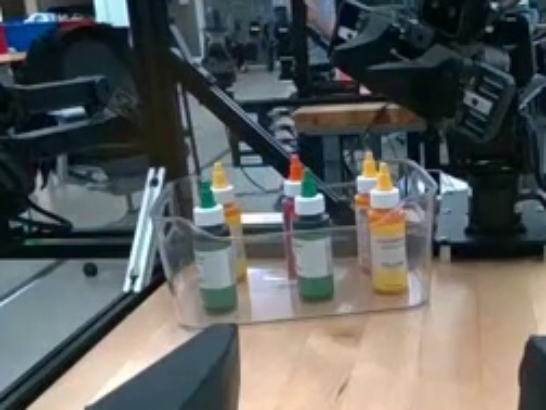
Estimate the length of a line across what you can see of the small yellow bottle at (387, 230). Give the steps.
True size ≈ 11.6 cm
Opposite edges: (387, 165), (387, 291)
Size in pixels = 291 − 165 = 126 px
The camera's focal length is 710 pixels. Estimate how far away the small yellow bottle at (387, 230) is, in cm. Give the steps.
Distance from the camera = focal length × true size / size in pixels = 710 × 11.6 / 126 = 65.4 cm
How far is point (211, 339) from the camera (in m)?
0.098
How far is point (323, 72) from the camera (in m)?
2.325
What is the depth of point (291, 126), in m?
2.152
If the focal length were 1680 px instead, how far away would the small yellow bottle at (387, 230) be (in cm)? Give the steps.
Distance from the camera = focal length × true size / size in pixels = 1680 × 11.6 / 126 = 154.7 cm
